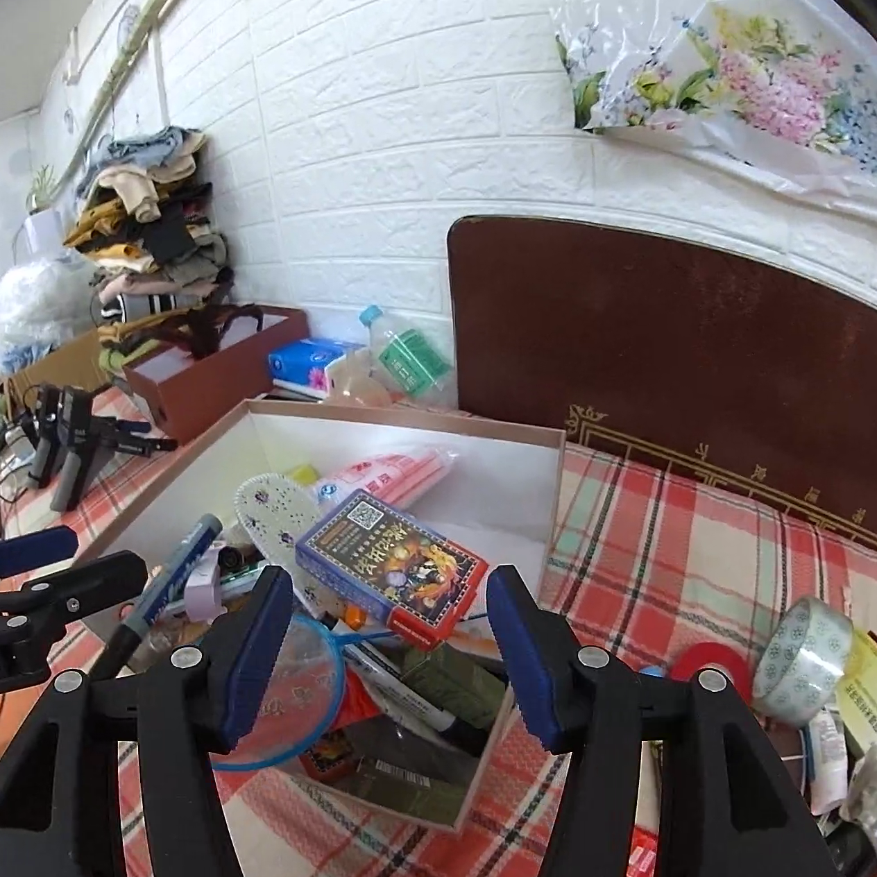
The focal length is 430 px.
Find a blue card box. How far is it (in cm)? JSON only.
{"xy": [395, 565], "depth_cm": 21.5}
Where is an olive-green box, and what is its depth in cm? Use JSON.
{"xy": [450, 676], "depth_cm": 19.9}
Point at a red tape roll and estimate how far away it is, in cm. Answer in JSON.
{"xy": [713, 659], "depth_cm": 21.8}
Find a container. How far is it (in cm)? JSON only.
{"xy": [464, 468], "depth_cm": 33.3}
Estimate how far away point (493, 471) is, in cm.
32.5
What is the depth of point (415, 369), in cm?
54.2
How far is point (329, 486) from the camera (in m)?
0.288
